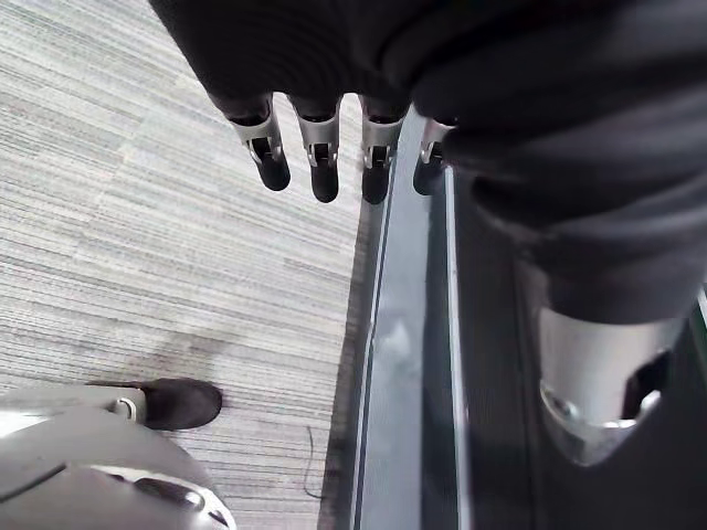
| estimated depth of the floor @ (134, 220) | 55 centimeters |
| nearer item, point (359, 18) vs point (144, 113) | point (359, 18) |
| camera range to point (181, 128) | 63 centimeters |
| distance between point (157, 240) and the floor @ (134, 220) | 5 centimeters |
| point (435, 428) z-depth | 53 centimeters |
